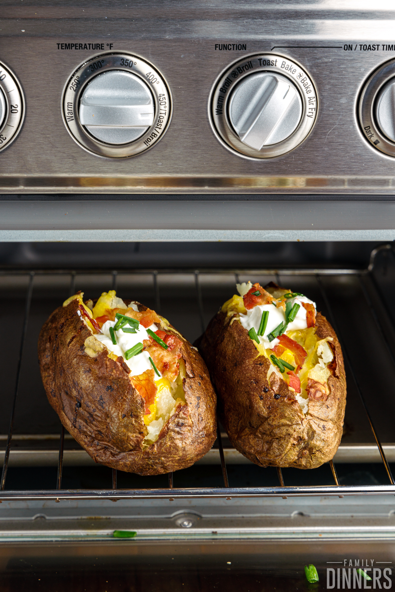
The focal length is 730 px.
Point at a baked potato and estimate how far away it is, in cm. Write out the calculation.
Position in the image: (277, 376)
Endpoints: (248, 282), (304, 467)
Apparent size = √((304 - 248)² + (467 - 282)²) = 193 px
Actual size ≈ 11.4 cm
Depth = focal length · actual size / apparent size = 730 · 11.4 / 193 = 43.1 cm
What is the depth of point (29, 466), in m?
0.466
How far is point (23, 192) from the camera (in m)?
0.392
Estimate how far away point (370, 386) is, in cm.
51.4
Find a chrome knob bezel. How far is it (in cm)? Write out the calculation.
Position in the image: (109, 65)
Endpoints: (62, 106), (172, 100)
Apparent size = √((172 - 62)² + (106 - 100)²) = 110 px
Actual size ≈ 5.5 cm
Depth = focal length · actual size / apparent size = 730 · 5.5 / 110 = 36.5 cm
